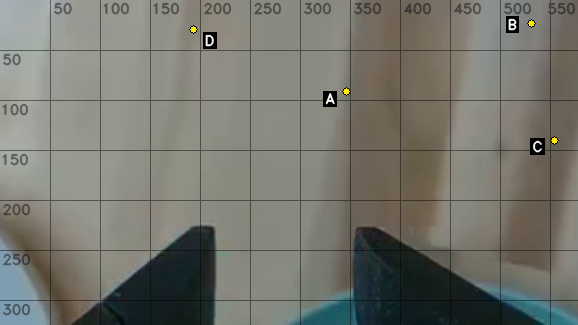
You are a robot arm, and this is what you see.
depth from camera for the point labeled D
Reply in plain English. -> I'd estimate 25.7 cm.
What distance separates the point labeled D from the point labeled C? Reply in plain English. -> 14.7 cm or so.
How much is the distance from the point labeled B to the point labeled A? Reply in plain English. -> I get 7.2 cm.
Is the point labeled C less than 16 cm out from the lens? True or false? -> False
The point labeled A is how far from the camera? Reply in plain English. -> Estimated at 24.4 cm.
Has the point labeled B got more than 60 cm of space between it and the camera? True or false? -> False
